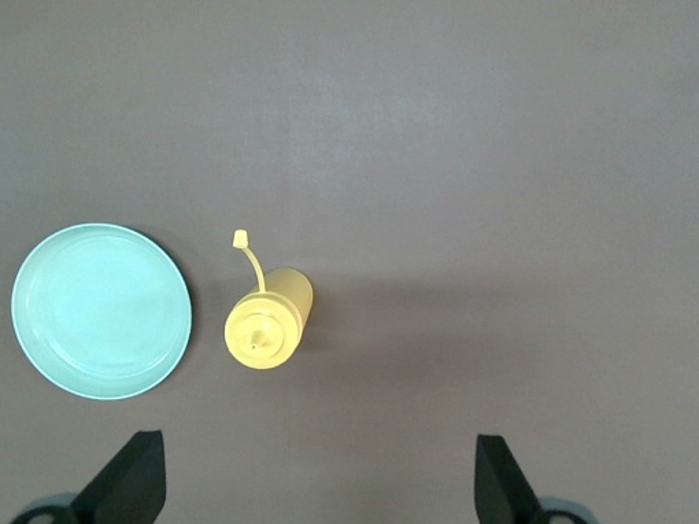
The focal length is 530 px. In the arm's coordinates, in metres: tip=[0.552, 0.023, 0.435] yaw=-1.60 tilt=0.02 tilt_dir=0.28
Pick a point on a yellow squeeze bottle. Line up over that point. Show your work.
Yellow squeeze bottle: pixel (266, 321)
Spot straight below the gripper: (349, 272)
Gap right in the image: about -0.064 m
Gap up in the image: about -0.019 m
Image right, in the arm's axes = (cos(yaw), sin(yaw)) = (cos(-1.60), sin(-1.60)) = (-0.029, -1.000)
Image up, in the arm's axes = (-sin(yaw), cos(yaw)) = (1.000, -0.029)
Move = gap right * image right + gap up * image up = -0.064 * (-0.029, -1.000) + (-0.019) * (1.000, -0.029) = (-0.017, 0.065) m
Goal = tip + move = (0.552, 0.023) + (-0.017, 0.065) = (0.535, 0.088) m
Distance to move = sqrt((-0.017)^2 + 0.065^2) = 0.067 m
Lined up before moving (within 0.02 m)? 0.067 >= 0.02, so no
